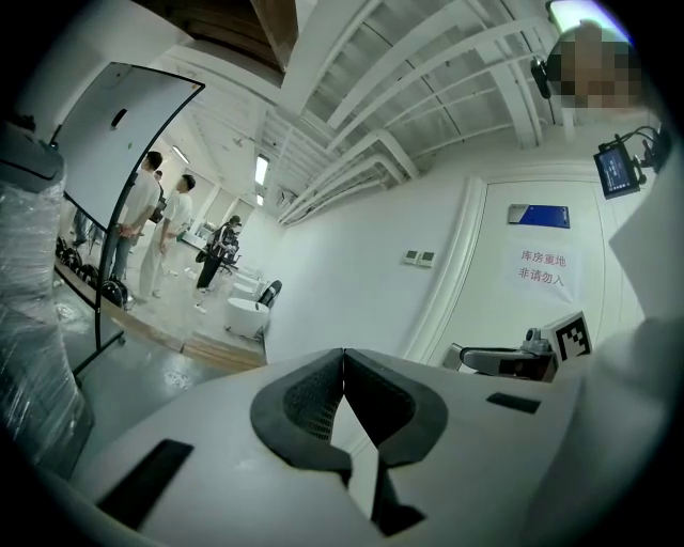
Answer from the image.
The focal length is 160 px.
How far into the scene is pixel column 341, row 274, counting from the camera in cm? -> 142 centimeters
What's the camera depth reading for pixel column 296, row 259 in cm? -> 268 centimeters
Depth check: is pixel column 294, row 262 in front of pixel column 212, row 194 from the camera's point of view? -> yes
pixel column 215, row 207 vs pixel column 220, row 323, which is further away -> pixel column 215, row 207
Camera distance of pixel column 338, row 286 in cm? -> 136 centimeters
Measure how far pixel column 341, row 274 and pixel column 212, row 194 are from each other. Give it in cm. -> 413 centimeters
